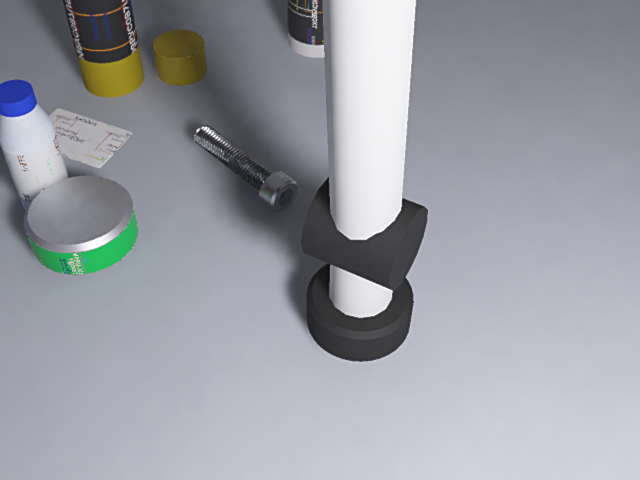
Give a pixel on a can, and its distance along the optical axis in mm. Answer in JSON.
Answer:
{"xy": [81, 225], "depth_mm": 622}

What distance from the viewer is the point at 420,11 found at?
2.950 feet

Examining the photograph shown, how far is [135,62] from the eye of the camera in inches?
30.68

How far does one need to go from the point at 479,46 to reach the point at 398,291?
0.382m

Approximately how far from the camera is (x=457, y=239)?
2.180ft

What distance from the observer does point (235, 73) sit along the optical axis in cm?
81.7

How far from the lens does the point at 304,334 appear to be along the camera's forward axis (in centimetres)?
59.8

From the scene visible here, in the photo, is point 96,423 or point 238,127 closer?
point 96,423

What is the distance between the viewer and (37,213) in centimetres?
63.1

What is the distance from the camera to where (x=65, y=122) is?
2.493ft

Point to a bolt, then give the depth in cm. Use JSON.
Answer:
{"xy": [249, 170], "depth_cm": 68.6}

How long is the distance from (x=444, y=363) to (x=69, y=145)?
0.397 m

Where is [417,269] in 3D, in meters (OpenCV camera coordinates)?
(0.078, 0.024, 0.642)

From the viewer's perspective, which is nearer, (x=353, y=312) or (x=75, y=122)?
(x=353, y=312)

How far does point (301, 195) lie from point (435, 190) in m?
0.117

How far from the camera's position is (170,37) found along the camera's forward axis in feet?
2.629

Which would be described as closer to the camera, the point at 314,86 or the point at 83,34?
the point at 83,34

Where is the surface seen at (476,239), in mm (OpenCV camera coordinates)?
(129, 0, 665)

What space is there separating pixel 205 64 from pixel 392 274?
1.293 feet
